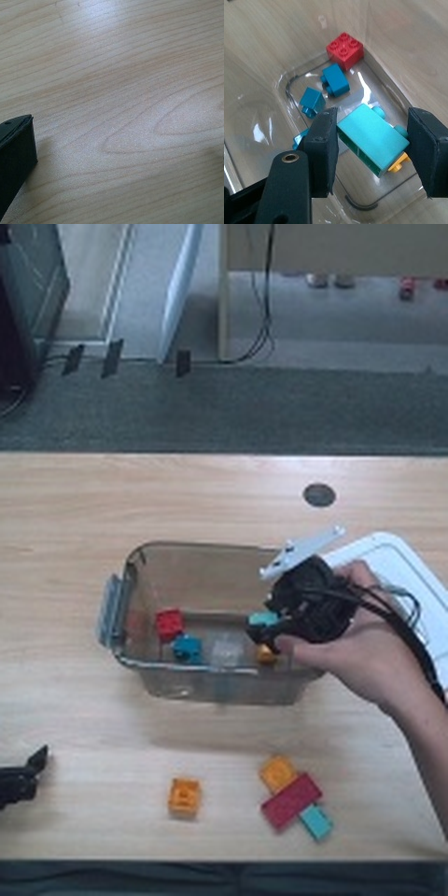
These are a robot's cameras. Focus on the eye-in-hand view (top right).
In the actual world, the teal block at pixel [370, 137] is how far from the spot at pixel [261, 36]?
0.250 m
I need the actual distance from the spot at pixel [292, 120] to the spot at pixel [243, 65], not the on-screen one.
0.104 m
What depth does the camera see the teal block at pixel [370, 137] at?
0.091 m
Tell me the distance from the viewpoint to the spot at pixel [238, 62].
0.272 m
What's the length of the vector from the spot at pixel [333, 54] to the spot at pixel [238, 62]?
0.129 m
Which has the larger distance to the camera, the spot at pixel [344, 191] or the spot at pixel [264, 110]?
the spot at pixel [264, 110]
